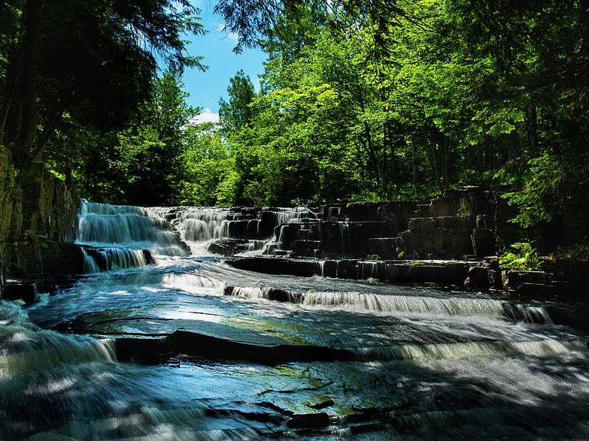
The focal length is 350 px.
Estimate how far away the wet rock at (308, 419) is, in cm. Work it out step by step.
Edge pixels: (286, 423), (329, 419)
True size ≈ 39.5 cm
Size in pixels = √((329 − 286)² + (423 − 419)²) = 43 px
Depth = focal length × true size ÷ size in pixels = 350 × 39.5 ÷ 43 = 321.5 cm
